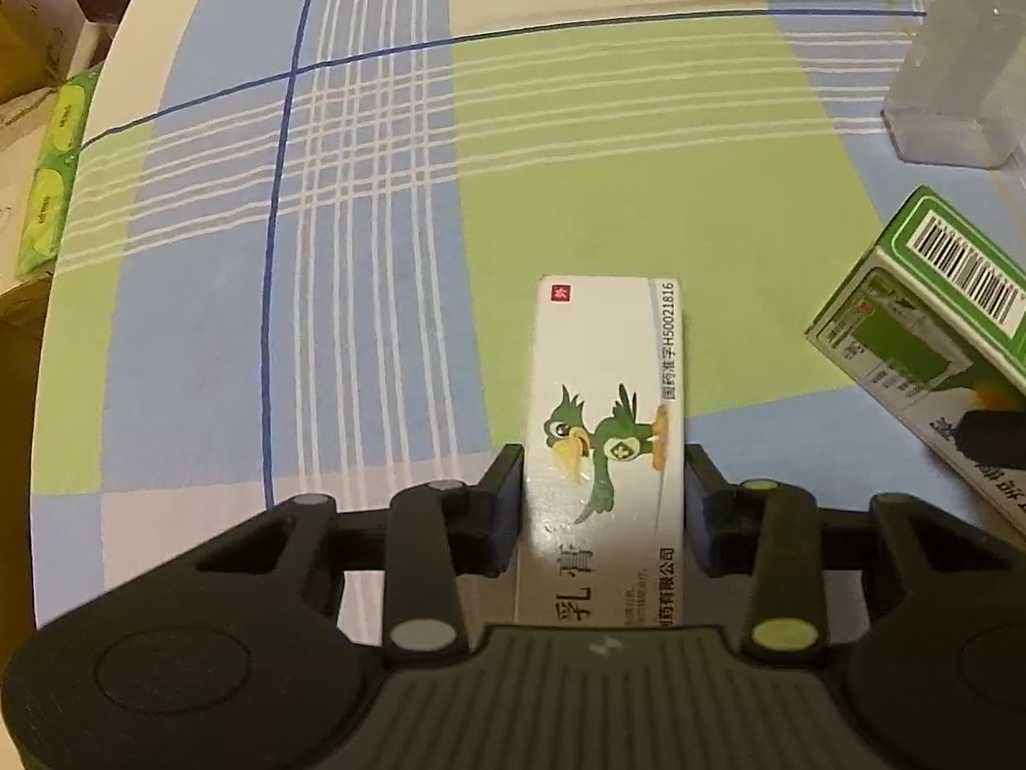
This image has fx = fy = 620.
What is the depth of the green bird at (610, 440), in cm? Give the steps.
Real size: about 2.9 cm
Edge pixels: (556, 460), (666, 420)
Apparent size = sqrt((666 - 556)^2 + (460 - 420)^2) = 117 px
Depth = focal length * real size / apparent size = 620 * 2.9 / 117 = 15.4 cm
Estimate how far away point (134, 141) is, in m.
0.22
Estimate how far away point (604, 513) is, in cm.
14.4
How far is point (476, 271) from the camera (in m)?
0.20
